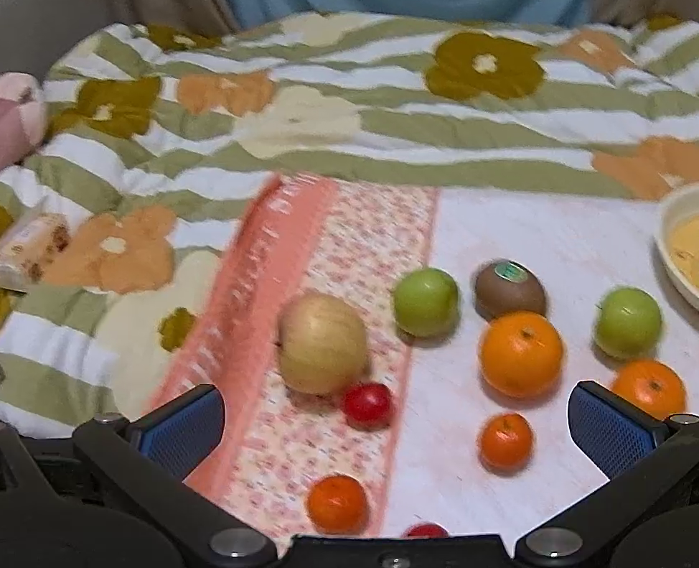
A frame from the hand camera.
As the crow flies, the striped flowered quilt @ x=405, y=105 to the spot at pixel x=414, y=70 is 14.7 cm.
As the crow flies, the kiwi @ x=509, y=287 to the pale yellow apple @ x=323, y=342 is 15.0 cm.
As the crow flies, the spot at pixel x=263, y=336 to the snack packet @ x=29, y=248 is 55.9 cm.
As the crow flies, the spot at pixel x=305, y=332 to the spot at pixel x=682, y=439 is 28.9 cm.
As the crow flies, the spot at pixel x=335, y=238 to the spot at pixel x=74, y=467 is 43.7 cm.
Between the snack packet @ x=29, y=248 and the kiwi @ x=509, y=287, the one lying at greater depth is the snack packet.
